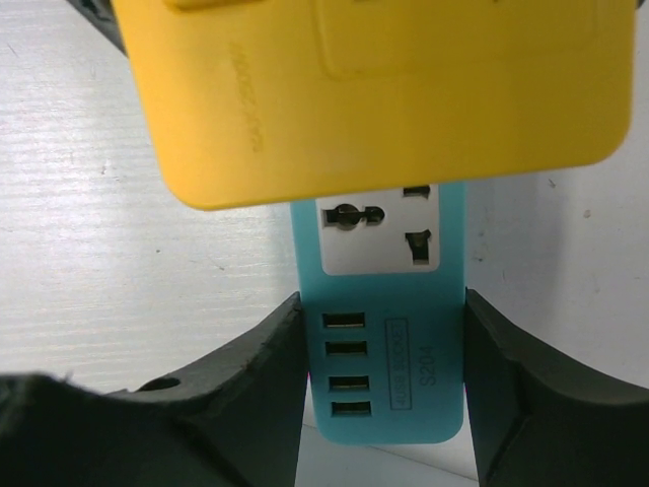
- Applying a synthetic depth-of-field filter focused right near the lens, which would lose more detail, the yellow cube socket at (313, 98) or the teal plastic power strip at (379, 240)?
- The teal plastic power strip
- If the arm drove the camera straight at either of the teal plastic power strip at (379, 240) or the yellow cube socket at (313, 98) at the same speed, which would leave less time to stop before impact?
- The yellow cube socket
